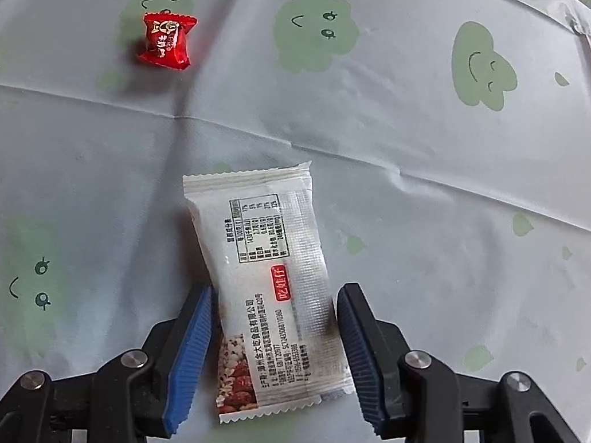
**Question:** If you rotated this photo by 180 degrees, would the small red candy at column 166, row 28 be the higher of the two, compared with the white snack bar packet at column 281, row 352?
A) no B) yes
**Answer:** A)

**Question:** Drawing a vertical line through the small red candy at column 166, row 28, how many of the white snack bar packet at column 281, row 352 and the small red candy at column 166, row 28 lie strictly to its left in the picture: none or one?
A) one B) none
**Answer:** B)

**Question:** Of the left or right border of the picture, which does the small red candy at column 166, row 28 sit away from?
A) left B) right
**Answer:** B)

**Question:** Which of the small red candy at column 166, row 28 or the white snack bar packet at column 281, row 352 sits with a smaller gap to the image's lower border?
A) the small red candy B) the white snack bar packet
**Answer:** B)

